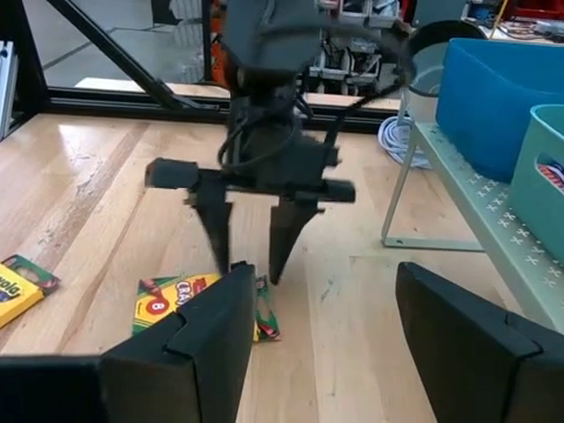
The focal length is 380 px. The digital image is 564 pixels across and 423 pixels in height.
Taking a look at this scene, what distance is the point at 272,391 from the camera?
27.1 centimetres

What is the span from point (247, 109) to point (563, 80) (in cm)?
27.9

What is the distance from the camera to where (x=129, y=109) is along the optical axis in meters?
0.622

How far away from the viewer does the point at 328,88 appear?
2.228 m

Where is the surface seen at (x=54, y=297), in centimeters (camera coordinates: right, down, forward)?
(-19.5, 7.4, 32.5)

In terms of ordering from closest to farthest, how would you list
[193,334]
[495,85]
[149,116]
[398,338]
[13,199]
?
[193,334], [495,85], [398,338], [13,199], [149,116]

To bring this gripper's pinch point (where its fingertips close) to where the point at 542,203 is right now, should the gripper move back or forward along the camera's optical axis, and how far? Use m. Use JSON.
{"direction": "forward", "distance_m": 0.092}

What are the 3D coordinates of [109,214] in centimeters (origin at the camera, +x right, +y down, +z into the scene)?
(-19.1, 0.3, 42.3)

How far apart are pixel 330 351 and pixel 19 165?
17.95 inches

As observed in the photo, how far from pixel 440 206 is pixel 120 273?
380mm

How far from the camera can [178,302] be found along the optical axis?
0.325m

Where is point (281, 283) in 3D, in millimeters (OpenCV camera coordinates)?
(0, 68, 358)

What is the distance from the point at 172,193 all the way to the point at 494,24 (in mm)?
2315

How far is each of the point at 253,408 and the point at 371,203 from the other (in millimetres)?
293

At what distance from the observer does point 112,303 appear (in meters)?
0.324

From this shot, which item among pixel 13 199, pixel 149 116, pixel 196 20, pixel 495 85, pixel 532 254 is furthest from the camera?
pixel 196 20

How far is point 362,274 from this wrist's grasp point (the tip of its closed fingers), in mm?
278

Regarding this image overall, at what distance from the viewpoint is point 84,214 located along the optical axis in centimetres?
41.9

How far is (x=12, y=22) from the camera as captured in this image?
541mm

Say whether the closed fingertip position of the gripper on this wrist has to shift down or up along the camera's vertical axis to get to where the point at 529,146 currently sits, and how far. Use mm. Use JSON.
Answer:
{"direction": "up", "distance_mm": 55}

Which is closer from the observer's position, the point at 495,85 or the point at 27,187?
the point at 495,85

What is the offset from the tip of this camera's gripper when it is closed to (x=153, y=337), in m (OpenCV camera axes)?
(-0.034, 0.002, -0.045)

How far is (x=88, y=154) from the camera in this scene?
526 mm

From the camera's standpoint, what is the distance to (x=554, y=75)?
0.325 meters

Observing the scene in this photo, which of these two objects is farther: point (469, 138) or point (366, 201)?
point (366, 201)

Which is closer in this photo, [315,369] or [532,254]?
[532,254]

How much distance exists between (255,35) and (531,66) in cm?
24.8
